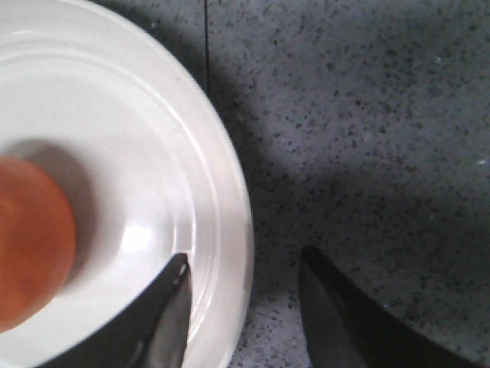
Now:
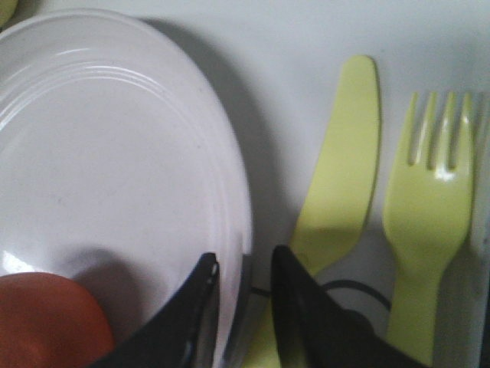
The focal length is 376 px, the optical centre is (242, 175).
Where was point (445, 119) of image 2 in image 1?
out of view
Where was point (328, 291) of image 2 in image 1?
on the gripper
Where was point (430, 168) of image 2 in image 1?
out of view
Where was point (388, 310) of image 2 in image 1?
out of view
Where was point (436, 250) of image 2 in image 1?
out of view
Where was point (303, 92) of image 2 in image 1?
out of view
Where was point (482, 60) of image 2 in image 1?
out of view
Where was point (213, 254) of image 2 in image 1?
on the gripper
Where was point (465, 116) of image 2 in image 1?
out of view
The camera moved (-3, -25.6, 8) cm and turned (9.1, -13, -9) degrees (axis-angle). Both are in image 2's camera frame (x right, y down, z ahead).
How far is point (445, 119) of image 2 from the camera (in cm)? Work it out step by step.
In image 1: out of view, so can't triangulate
Estimated depth ≈ 12.3 cm
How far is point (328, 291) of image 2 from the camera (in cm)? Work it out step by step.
In image 1: it moves with the camera, so can't triangulate
Estimated depth ≈ 13.2 cm
